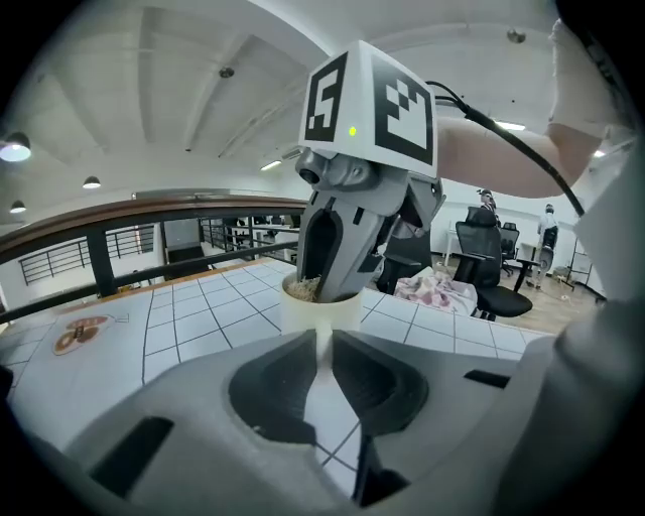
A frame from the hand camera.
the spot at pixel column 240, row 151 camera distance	446 centimetres.
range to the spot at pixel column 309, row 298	14 centimetres.
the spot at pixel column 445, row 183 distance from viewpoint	311 centimetres.
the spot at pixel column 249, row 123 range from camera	290 centimetres.
